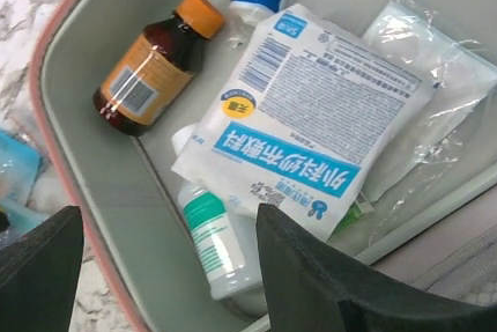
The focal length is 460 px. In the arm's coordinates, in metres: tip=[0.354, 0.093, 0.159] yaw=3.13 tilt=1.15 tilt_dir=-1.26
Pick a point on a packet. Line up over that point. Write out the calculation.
Packet: at (297, 125)
Where the gripper would land: (318, 222)
Gap right in the picture ≈ 0.007 m (measured in the arm's xy plane; from this camera angle, the point appears left of the landing spot)
Gap up in the picture ≈ 0.047 m
Picture right, in the arm's axes = (cos(yaw), sin(yaw)) = (cos(3.13), sin(3.13)) = (-1.000, 0.012)
Picture up, in the arm's axes = (-sin(yaw), cos(yaw)) = (-0.012, -1.000)
Move = gap right * picture right + gap up * picture up = 0.007 * (-1.000, 0.012) + 0.047 * (-0.012, -1.000) = (-0.008, -0.047) m
New position = tip + move = (0.354, 0.093) + (-0.008, -0.047) = (0.346, 0.046) m
Distance to move = sqrt((-0.008)^2 + (-0.047)^2) = 0.048 m
Lined up before the move (within 0.02 m)? 0.048 >= 0.02, so no
